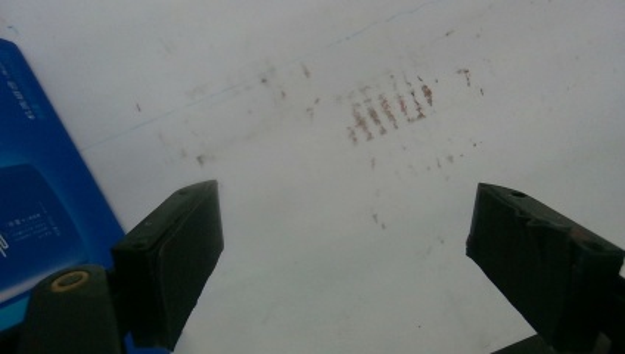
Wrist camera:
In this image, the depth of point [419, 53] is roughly 9.5 inches.
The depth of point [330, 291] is 10.5 inches.
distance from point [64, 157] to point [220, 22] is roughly 5.6 inches
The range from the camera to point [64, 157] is 8.6 inches.
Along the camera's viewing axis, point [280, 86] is 9.4 inches out.
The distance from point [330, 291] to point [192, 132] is 6.7 inches.
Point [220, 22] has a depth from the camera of 9.0 inches.
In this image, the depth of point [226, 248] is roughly 10.1 inches.
